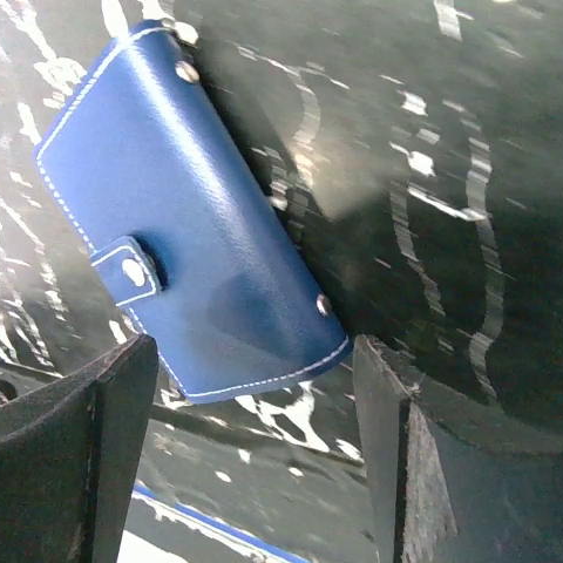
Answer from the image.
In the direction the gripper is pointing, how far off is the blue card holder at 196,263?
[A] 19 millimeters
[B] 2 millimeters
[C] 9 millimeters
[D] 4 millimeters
[A] 19 millimeters

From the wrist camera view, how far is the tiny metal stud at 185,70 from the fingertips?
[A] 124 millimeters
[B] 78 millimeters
[B] 78 millimeters

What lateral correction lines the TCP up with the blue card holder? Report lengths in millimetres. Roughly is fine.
16 millimeters to the left

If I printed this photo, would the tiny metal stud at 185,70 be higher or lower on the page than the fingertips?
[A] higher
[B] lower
[A] higher

